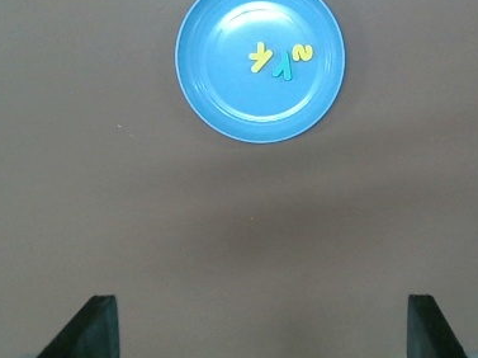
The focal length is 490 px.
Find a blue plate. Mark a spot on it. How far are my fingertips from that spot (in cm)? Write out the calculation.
Where the fingertips would meet: at (264, 306), depth ≈ 16.4 cm
Blue plate: at (259, 43), depth ≈ 58.8 cm
Forward = object depth − fingertip depth = 58.8 − 16.4 = 42.4 cm
Right of the fingertips ≈ -3.3 cm
Down from the fingertips ≈ -15.3 cm
Total distance = √(forward² + right² + down²) = √(42.4² + (-3.3)² + (-15.3)²) = 45.2 cm
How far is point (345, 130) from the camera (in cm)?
61.4
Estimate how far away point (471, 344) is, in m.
0.670
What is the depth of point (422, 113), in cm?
61.2
